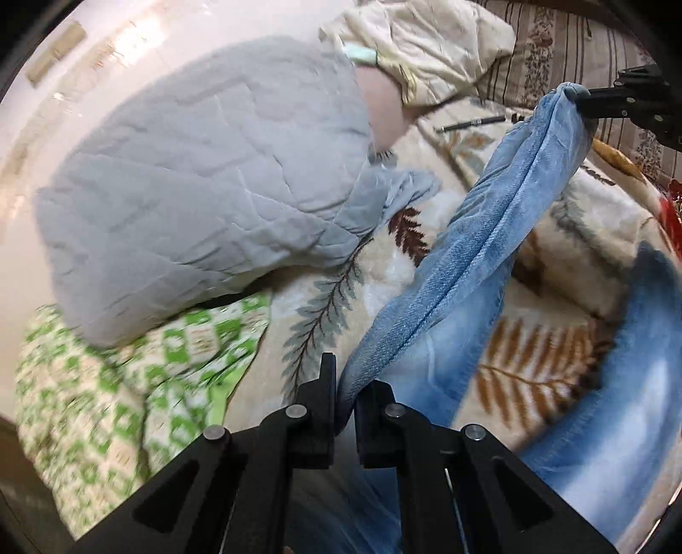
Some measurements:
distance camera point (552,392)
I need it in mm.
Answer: 162
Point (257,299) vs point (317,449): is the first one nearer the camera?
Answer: no
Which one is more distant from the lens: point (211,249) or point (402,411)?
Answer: point (211,249)
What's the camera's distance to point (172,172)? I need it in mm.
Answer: 229
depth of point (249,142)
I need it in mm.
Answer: 242
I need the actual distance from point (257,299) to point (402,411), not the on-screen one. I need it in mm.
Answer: 284
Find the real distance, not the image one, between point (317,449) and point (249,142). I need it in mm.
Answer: 291
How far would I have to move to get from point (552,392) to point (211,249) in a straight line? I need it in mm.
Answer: 358
